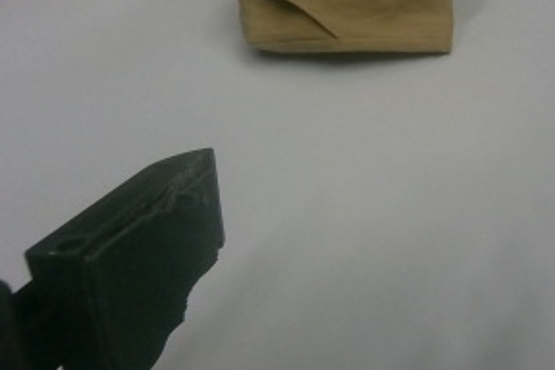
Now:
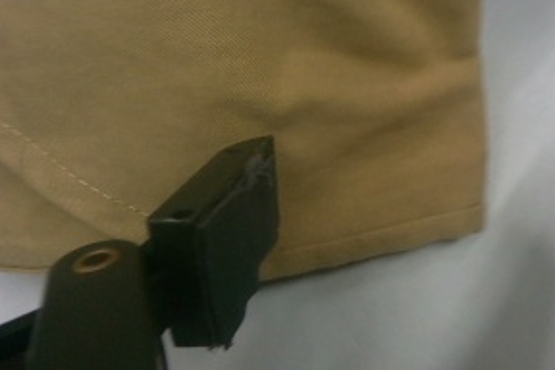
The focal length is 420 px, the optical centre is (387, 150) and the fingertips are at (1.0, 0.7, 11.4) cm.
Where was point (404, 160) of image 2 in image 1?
[422, 17]
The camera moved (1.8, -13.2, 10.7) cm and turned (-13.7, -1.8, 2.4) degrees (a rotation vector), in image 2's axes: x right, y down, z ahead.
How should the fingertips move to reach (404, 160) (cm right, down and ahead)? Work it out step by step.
In image 1: (422, 17)
Lens distortion: small
Corrected for the turn = (422, 17) rotated by (13.7, 1.8, -2.4) degrees = (432, -108)
Shift in y = -108 − 160 = -268 px
Pixels from centre = -108 − 150 = -258 px
Depth = (focal length × move down − pixels from centre × move ahead) / shift = (420 × (-13.2) − (-258) × 10.7) / (-268) = (-5544 − (-2760.6)) / (-268) = -2783.4 / (-268) = 10.4 cm
Right of the camera = (x − centre x) × depth / focal length = (404 − 387) × 10.4 / 420 = 0.4 cm
Down from the camera = (y − centre y) × depth / focal length = (160 − 150) × 10.4 / 420 = 0.2 cm
From the fingertips = (right, down, depth) − fingertips = (0.4, 0.2, 10.4) − (1.0, 0.7, 11.4) = (-0.6, -0.5, -1.0) cm
Between the fingers? yes
